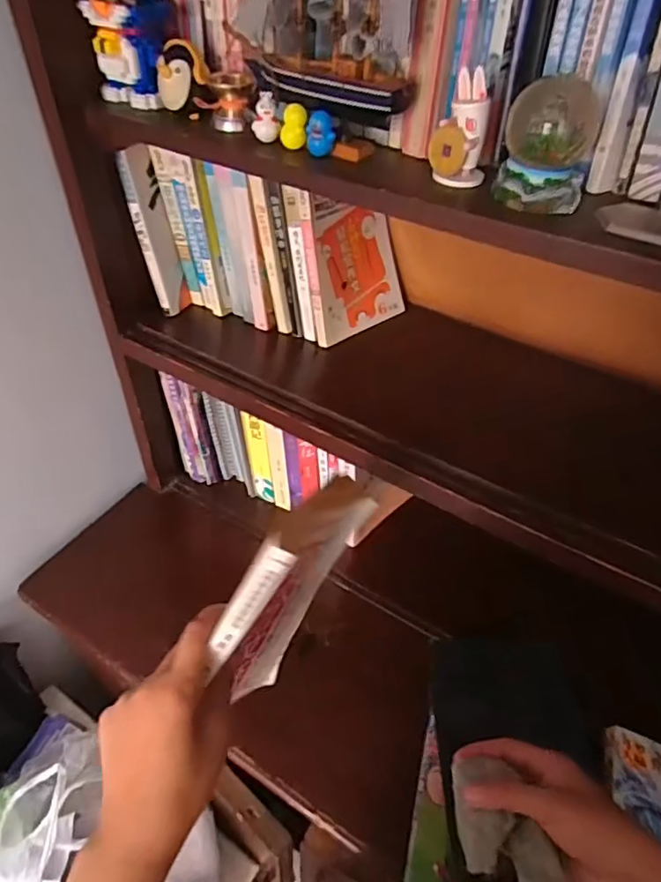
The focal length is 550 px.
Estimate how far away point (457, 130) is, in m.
0.42
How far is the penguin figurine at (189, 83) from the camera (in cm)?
52.1
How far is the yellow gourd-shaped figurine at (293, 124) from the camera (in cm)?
48.2
